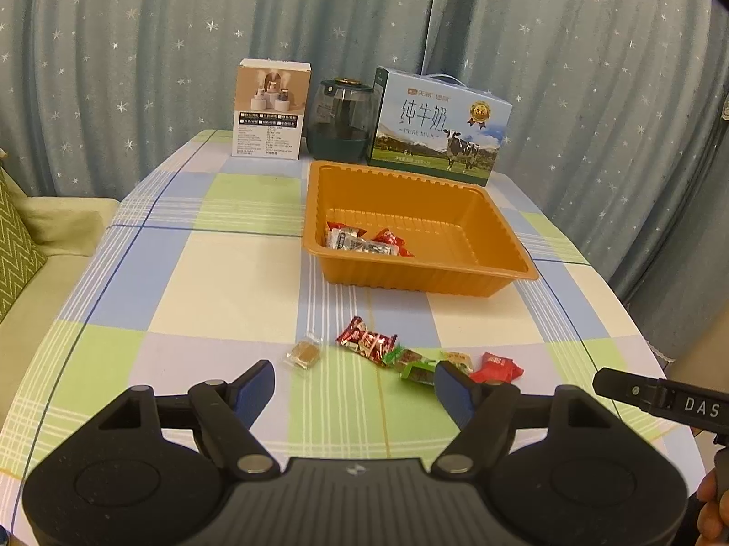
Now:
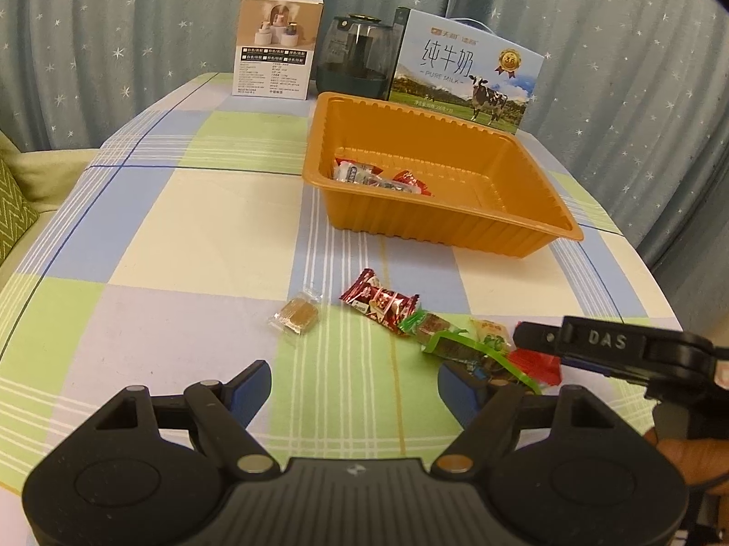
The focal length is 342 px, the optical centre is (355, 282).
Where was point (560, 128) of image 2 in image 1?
[533, 166]
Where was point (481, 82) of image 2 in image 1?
[454, 135]
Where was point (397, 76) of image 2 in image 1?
[379, 135]
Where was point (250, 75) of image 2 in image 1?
[248, 137]
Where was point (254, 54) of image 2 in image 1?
[251, 119]
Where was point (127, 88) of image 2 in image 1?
[131, 141]
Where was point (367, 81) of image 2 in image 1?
[352, 142]
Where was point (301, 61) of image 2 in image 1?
[293, 124]
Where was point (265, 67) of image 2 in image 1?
[261, 131]
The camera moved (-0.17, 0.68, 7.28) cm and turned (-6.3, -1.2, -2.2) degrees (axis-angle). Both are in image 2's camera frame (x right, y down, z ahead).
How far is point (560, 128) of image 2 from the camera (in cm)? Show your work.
In image 1: (533, 166)
Lens distortion: too large to triangulate
Depth by eye ≈ 76.0 cm
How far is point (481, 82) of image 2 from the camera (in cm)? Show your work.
In image 1: (454, 135)
Lens distortion: too large to triangulate
Depth by eye ≈ 51.4 cm
